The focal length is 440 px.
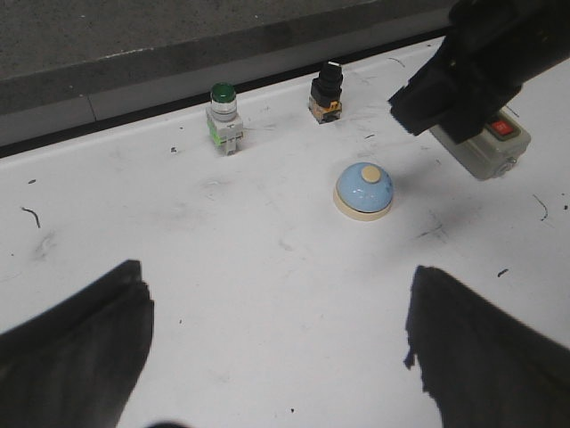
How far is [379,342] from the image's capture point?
0.384 metres

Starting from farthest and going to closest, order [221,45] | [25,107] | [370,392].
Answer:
[221,45], [25,107], [370,392]

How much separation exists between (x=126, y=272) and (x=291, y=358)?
0.297 meters

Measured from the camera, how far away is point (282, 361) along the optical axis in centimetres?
36.8

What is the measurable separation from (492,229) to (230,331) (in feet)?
0.966

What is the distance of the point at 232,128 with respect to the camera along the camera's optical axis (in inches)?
18.38

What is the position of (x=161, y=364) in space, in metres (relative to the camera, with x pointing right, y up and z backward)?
(-0.101, -0.139, -0.359)

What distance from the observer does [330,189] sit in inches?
19.05

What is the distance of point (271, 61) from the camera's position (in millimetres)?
558

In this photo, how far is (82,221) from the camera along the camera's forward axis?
433 mm

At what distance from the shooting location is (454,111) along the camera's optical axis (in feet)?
0.900

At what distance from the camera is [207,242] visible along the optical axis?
43.0 cm

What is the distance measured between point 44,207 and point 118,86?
14.5cm

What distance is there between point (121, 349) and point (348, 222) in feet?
1.242

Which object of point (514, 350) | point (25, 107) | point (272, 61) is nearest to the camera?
point (514, 350)

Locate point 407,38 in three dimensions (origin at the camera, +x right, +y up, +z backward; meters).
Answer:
(0.184, 0.234, -0.663)

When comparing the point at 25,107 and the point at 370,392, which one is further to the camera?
the point at 25,107

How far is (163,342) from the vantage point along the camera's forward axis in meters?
0.369

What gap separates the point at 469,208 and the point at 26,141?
0.495 meters

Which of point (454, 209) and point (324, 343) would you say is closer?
point (324, 343)

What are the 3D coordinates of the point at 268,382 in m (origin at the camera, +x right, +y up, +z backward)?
(-0.014, -0.153, -0.357)

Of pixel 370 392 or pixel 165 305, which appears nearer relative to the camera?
pixel 370 392

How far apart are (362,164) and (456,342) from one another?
377 millimetres
